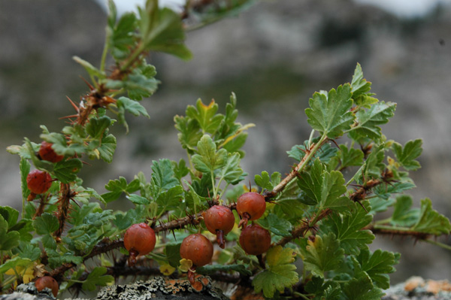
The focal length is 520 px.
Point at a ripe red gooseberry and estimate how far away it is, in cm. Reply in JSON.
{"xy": [139, 240], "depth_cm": 17.1}
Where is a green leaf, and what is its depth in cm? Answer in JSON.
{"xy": [162, 31], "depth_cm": 14.1}
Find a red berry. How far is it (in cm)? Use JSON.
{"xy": [219, 222], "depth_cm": 16.8}
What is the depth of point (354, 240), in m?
0.186
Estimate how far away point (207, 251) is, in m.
0.176
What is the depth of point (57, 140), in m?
0.157
